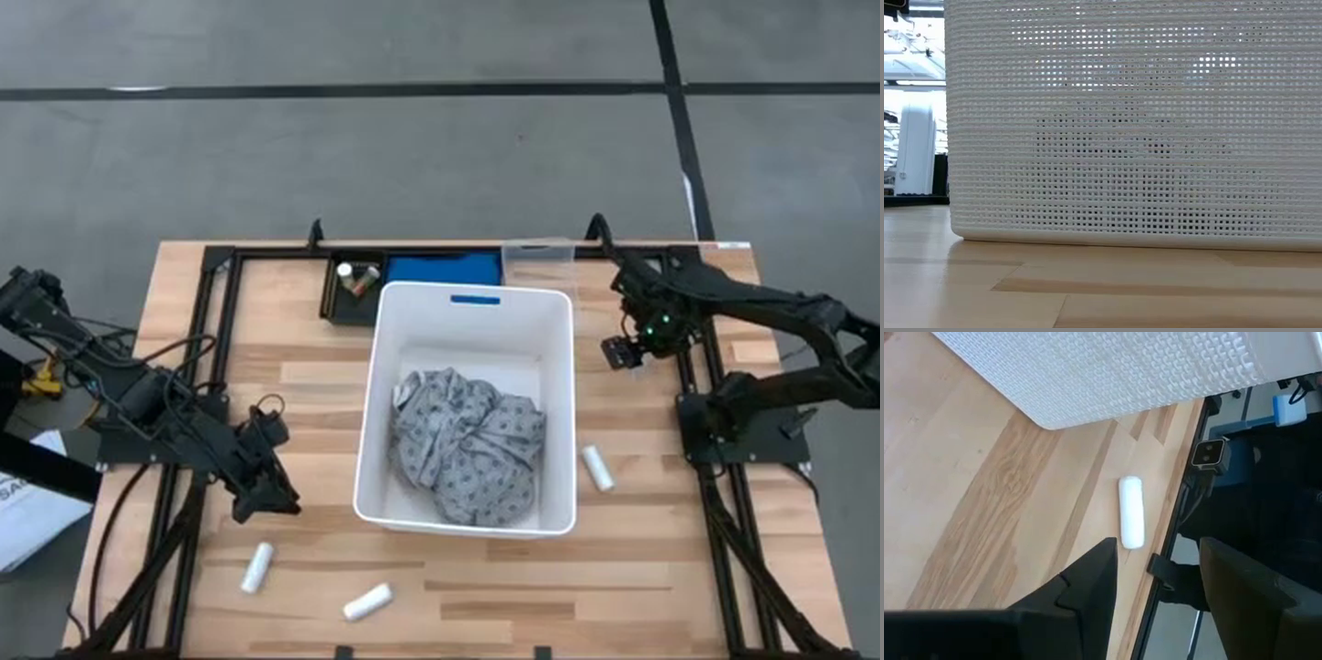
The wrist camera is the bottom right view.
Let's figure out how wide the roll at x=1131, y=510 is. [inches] Looks like 1.1 in.
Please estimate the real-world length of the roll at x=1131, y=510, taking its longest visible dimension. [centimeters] Roughly 8.1 cm.
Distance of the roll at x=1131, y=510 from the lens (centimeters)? Close to 32.4 cm.
